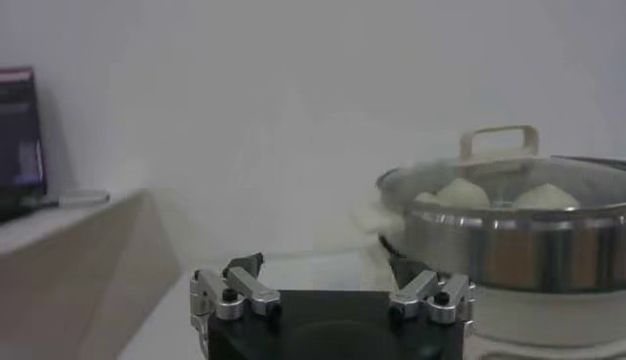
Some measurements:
Relative to the camera, the point at 478,338 sits at a depth of 0.312 m.
The scene depth at the point at 317,48 is 0.668 m.
The distance from the camera to the point at 581,287 is 0.271 m.
